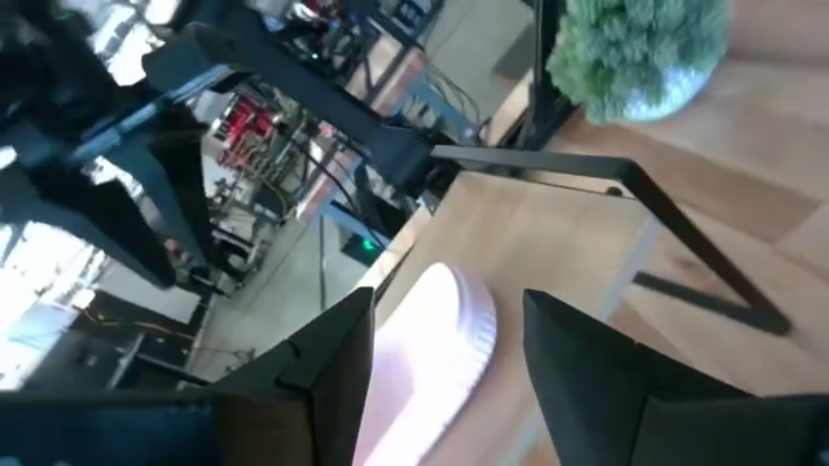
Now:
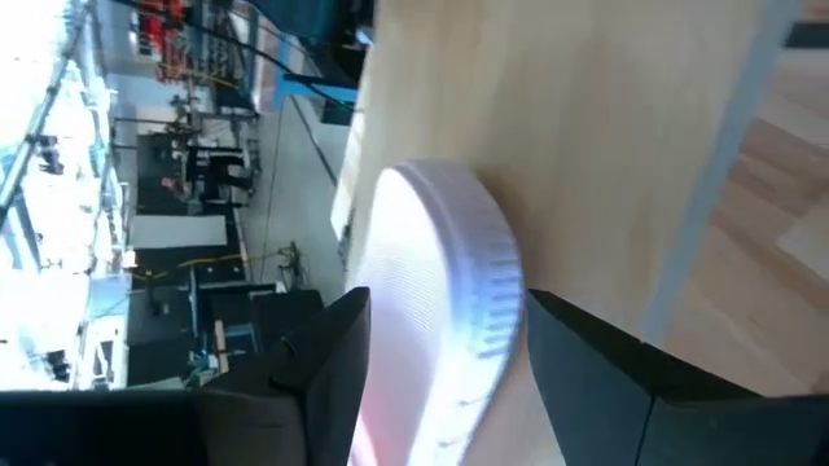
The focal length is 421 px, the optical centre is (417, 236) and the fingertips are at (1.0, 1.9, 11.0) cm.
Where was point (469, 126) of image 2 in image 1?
[491, 261]
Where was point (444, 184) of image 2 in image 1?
[471, 282]
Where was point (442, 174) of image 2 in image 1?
[471, 278]
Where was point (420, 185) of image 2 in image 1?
[455, 276]
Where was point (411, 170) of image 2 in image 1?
[454, 269]
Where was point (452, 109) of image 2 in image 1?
[483, 250]
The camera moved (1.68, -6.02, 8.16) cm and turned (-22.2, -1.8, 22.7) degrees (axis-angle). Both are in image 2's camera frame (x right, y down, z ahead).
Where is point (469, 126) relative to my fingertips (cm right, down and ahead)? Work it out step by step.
In image 1: (491, 261)
Lens distortion: small
Corrected for the turn = (491, 261) rotated by (22.2, 1.8, -22.7) degrees = (480, 60)
Parallax in y = 60 - 126 = -66 px
Pixels from centre = 60 - 236 = -176 px
Depth = (focal length · move down - pixels from centre · move ahead) / parallax = (421 · (-6.02) - (-176) · 8.16) / (-66) = (-2534.42 - (-1436.16)) / (-66) = -1098.26 / (-66) = 16.6 cm
Right of the camera = (x - centre x) · depth / focal length = (469 - 417) · 16.6 / 421 = 2.1 cm
Down from the camera = (y - centre y) · depth / focal length = (126 - 236) · 16.6 / 421 = -4.3 cm
Offset = (right, down, depth) - fingertips = (2.1, -4.3, 16.6) - (1.0, 1.9, 11.0) = (1.1, -6.2, 5.6) cm
Between the fingers? no
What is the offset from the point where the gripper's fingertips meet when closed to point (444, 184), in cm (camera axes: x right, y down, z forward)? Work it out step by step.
In image 1: (471, 282)
Lens distortion: small
Corrected for the turn = (471, 282) rotated by (22.2, 1.8, -22.7) degrees = (468, 91)
Parallax in y = 91 - 184 = -93 px
Pixels from centre = 91 - 236 = -145 px
Depth = (focal length · move down - pixels from centre · move ahead) / parallax = (421 · (-6.02) - (-145) · 8.16) / (-93) = (-2534.42 - (-1183.2)) / (-93) = -1351.22 / (-93) = 14.5 cm
Right of the camera = (x - centre x) · depth / focal length = (444 - 417) · 14.5 / 421 = 0.9 cm
Down from the camera = (y - centre y) · depth / focal length = (184 - 236) · 14.5 / 421 = -1.8 cm
Offset = (right, down, depth) - fingertips = (0.9, -1.8, 14.5) - (1.0, 1.9, 11.0) = (-0.1, -3.7, 3.5) cm
Between the fingers? no
